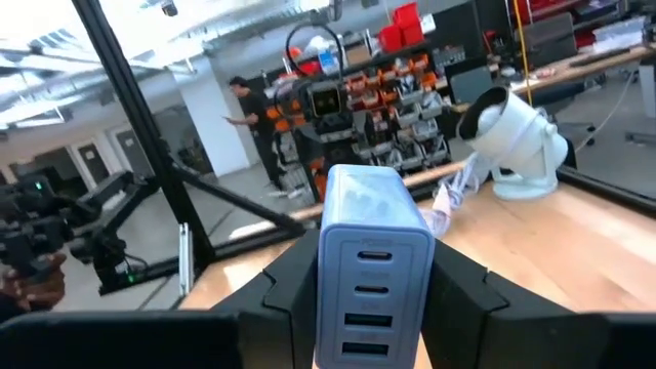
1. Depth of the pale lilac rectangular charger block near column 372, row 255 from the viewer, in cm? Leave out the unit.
8.1
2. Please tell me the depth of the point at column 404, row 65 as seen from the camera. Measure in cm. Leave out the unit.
206.6
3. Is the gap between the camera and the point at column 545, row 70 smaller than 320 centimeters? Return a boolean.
true
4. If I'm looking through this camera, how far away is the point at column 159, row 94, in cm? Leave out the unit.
467.6
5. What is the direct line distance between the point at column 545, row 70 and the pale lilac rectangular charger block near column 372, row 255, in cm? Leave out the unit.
275.3
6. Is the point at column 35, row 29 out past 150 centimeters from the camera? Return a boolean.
true
